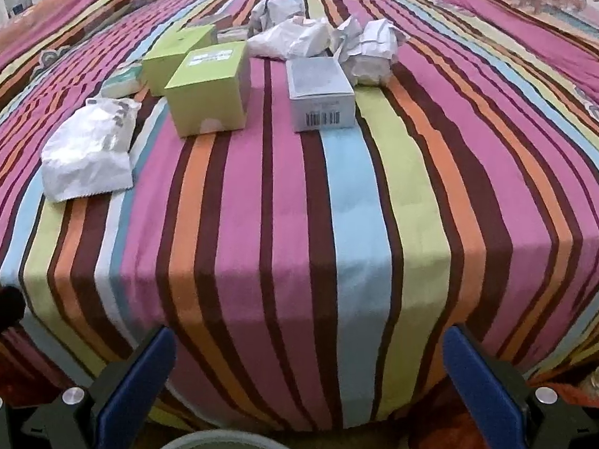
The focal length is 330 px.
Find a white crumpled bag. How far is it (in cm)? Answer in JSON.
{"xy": [91, 148], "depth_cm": 19.3}
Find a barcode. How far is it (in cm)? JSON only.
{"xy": [324, 119], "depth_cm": 22.8}
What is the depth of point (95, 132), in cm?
20.2
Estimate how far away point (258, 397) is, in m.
0.26
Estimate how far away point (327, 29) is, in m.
0.31
